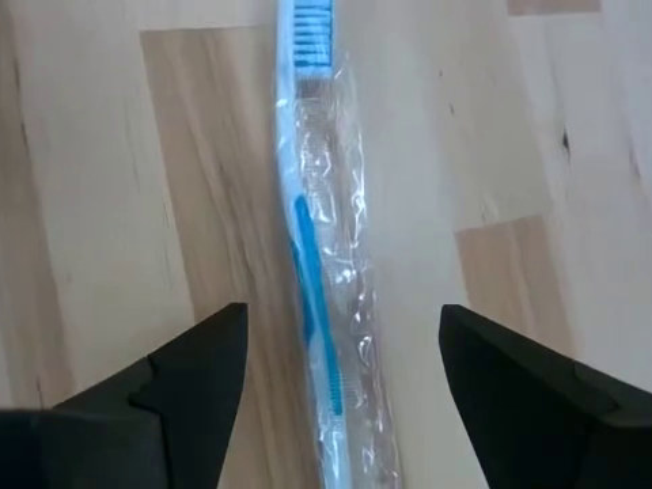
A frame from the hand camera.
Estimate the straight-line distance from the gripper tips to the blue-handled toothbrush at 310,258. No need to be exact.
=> 0.02 meters
